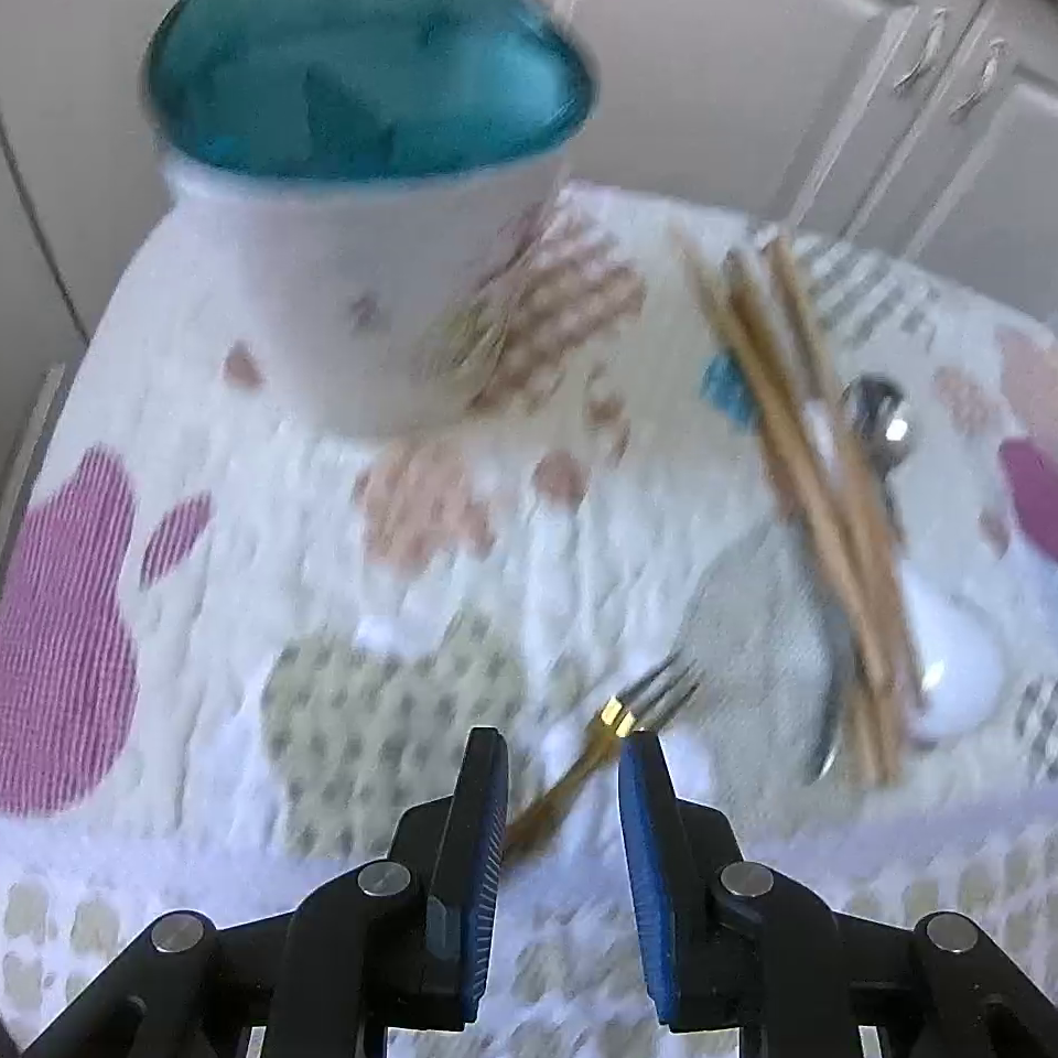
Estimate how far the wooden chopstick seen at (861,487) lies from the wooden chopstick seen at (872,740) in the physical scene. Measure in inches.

approx 3.8 inches

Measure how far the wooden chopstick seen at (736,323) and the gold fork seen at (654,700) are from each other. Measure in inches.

Just about 6.9 inches.

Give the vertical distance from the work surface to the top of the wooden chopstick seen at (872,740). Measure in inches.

It reaches 0.7 inches.

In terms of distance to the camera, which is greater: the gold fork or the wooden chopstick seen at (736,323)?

The wooden chopstick, I'd say.

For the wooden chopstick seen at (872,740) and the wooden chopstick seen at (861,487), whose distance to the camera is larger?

The farther one is the wooden chopstick seen at (861,487).

